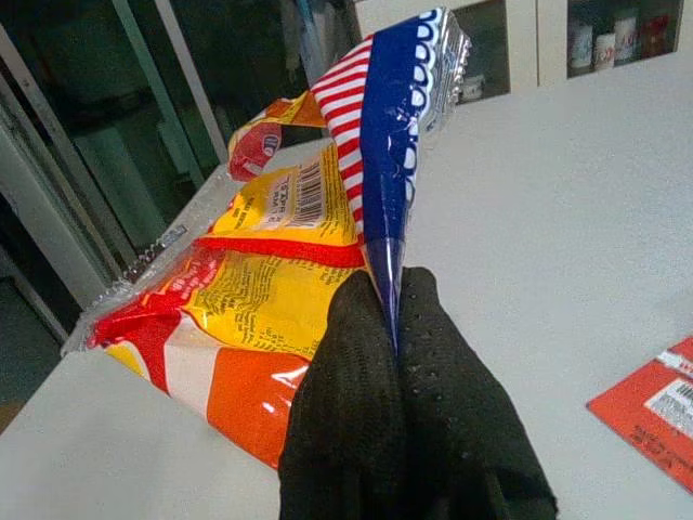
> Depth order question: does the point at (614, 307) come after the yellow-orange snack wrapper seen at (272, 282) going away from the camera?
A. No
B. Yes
B.
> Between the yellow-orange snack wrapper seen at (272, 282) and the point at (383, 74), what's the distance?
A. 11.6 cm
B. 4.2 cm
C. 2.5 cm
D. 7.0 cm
D.
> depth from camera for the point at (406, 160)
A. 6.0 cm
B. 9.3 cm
B.
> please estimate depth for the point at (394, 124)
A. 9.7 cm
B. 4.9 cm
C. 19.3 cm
A.
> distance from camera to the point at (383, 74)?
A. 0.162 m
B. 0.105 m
B.
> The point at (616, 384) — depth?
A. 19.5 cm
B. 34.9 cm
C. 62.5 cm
A.
